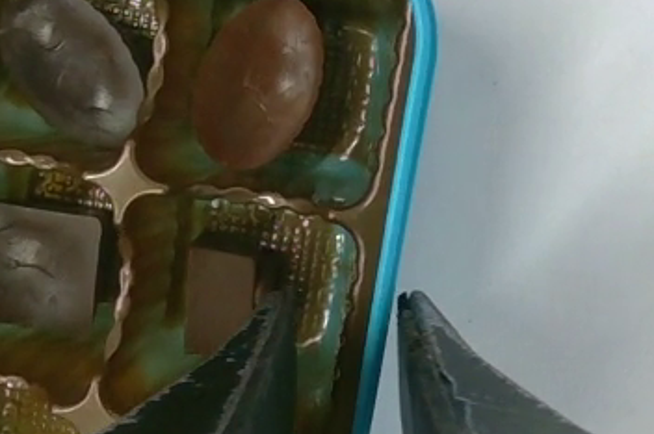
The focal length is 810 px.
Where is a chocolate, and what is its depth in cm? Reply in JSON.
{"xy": [261, 69], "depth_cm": 16.0}
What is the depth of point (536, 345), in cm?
18.9
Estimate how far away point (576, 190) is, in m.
0.184
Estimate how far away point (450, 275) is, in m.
0.187
